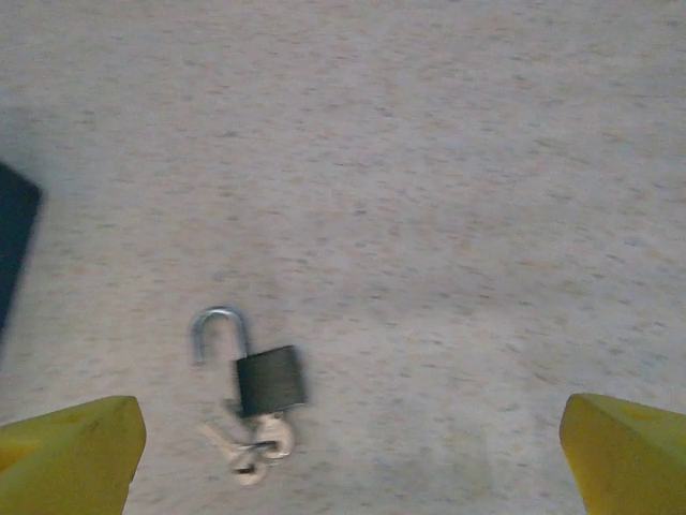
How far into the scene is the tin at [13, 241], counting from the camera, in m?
approx. 0.243 m

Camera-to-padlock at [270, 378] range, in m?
approx. 0.199 m

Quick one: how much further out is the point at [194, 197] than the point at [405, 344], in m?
approx. 0.045 m

